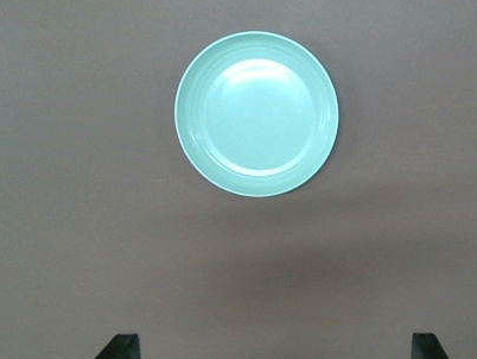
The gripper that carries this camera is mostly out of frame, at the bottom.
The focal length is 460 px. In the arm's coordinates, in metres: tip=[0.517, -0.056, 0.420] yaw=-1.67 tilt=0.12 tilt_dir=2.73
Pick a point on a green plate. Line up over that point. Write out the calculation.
Green plate: at (256, 113)
Going straight down, the gripper lands at: (309, 153)
Error right in the image ≈ -0.064 m
Error up in the image ≈ 0.050 m
Image right, in the arm's axes = (cos(yaw), sin(yaw)) = (cos(-1.67), sin(-1.67)) = (-0.099, -0.995)
Image up, in the arm's axes = (-sin(yaw), cos(yaw)) = (0.995, -0.099)
Move = error right · image right + error up · image up = -0.064 · (-0.099, -0.995) + 0.050 · (0.995, -0.099) = (0.056, 0.059) m
Goal = tip + move = (0.517, -0.056) + (0.056, 0.059) = (0.573, 0.003) m
Length of the move = √(0.056² + 0.059²) = 0.081 m
Already lined up (within 0.02 m)? 0.081 ≥ 0.02, so no
